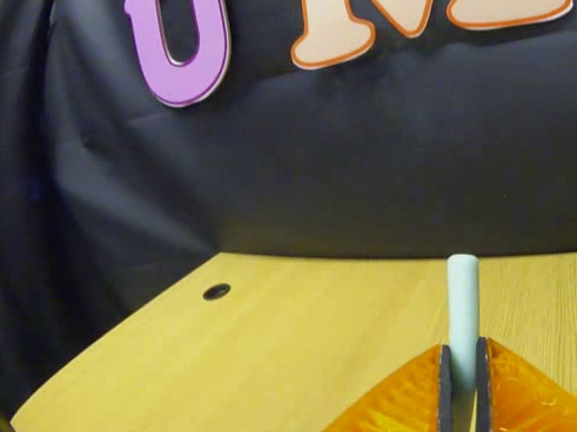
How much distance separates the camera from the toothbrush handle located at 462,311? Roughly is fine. Around 13 cm.
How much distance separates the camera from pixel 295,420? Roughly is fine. Around 31 cm.
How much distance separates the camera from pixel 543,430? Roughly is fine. Around 7 cm.
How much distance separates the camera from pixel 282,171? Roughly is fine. Around 60 cm.
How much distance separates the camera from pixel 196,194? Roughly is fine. Around 68 cm.
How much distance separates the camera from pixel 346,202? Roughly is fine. Around 55 cm.
